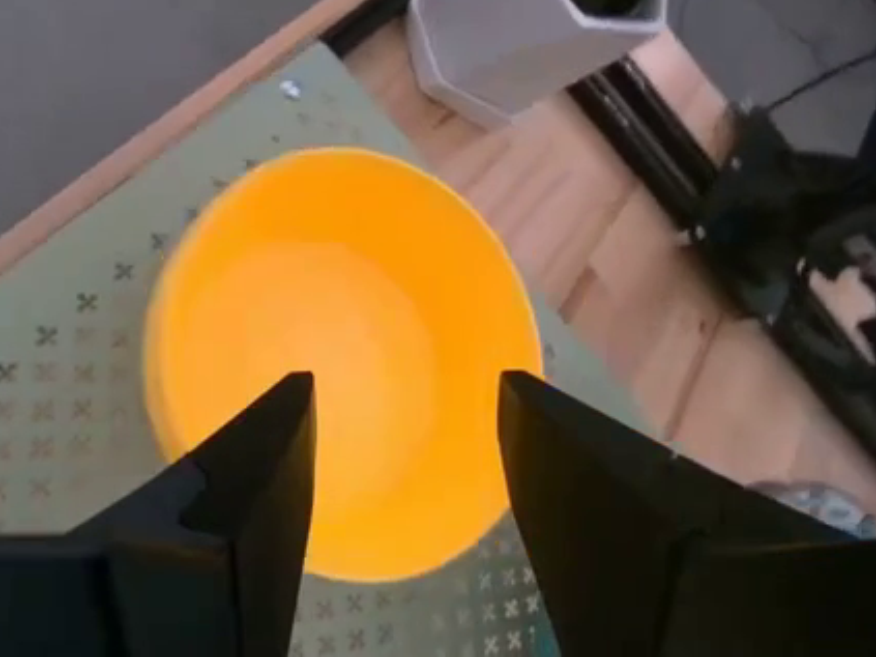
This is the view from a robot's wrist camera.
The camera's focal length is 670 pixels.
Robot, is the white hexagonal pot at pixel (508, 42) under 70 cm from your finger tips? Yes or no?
Yes

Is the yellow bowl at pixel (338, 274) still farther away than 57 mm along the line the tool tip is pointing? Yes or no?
Yes

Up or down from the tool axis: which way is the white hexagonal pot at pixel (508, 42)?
Up

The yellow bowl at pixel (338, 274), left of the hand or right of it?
left

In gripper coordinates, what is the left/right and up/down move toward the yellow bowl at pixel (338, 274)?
1.5 cm to the left; 2.1 cm down

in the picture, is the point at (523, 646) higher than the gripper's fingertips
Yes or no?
No

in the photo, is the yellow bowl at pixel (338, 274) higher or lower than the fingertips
Higher

